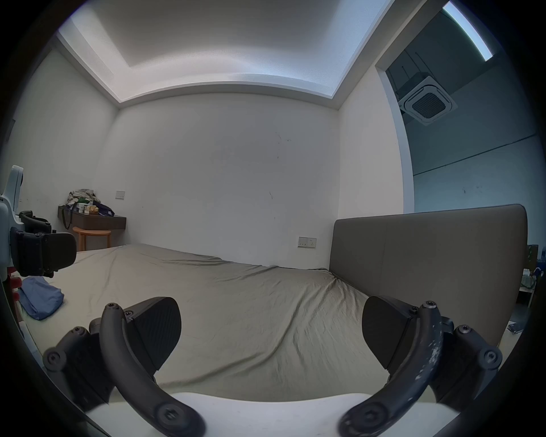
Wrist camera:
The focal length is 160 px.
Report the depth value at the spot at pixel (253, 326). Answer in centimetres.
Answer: 50 cm.
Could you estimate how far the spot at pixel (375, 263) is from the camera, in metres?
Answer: 0.80 m.
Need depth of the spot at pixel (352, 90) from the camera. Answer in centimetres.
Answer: 122 cm.
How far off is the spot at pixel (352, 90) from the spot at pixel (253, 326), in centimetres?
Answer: 212 cm.
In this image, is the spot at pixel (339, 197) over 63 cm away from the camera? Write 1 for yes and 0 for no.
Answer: 1
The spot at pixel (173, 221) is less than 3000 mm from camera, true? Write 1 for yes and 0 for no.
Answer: 1
